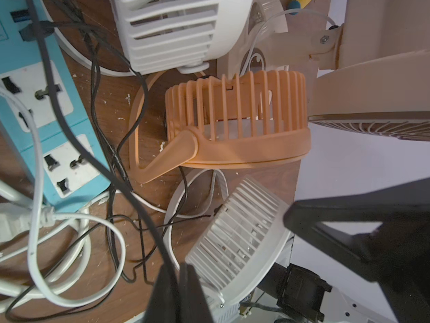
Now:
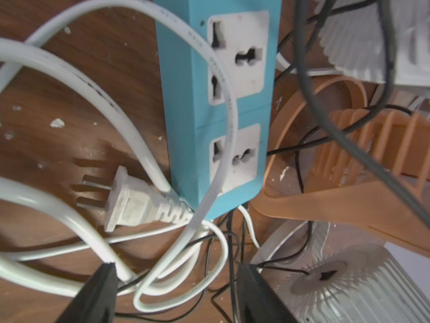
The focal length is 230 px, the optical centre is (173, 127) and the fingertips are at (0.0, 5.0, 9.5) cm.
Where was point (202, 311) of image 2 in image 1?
[128, 283]
